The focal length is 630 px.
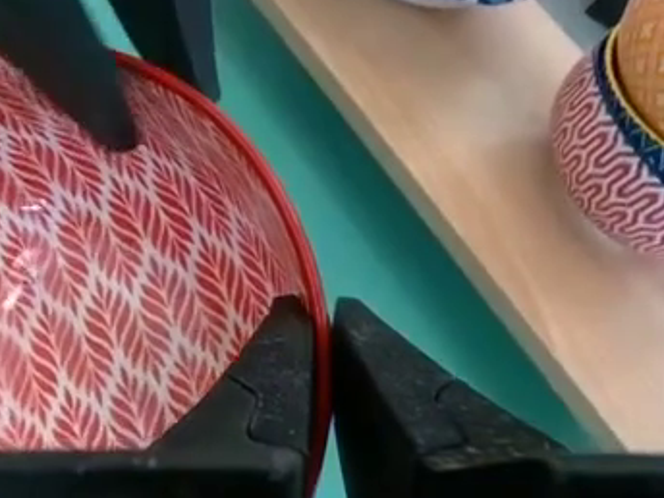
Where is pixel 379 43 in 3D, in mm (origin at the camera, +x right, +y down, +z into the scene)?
(24, -108, 326)

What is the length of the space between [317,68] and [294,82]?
51mm

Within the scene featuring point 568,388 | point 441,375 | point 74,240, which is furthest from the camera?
point 568,388

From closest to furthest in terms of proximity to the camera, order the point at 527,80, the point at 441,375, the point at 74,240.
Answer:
the point at 441,375
the point at 74,240
the point at 527,80

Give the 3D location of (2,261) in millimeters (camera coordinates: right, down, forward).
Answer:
(-72, 3, 130)

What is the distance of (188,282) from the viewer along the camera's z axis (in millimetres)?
129

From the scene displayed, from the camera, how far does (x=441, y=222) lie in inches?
11.58

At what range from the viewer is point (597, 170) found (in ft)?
1.004

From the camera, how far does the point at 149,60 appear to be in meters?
0.122

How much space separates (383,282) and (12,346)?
0.689ft

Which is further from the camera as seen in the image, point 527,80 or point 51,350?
point 527,80

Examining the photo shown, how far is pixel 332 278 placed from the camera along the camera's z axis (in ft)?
1.000

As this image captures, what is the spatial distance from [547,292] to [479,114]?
99 mm

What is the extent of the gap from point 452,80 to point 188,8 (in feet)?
0.797

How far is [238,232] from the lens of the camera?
0.122m

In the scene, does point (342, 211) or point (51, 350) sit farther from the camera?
point (342, 211)

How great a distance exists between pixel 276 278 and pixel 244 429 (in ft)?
0.190

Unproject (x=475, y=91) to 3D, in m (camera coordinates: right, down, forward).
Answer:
(0.077, -0.086, 0.344)

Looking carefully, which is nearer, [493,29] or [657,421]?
[657,421]

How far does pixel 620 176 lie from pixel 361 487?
0.837ft

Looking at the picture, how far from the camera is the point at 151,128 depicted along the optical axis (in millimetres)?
120

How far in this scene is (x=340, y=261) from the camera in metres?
0.312

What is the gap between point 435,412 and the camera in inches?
2.67
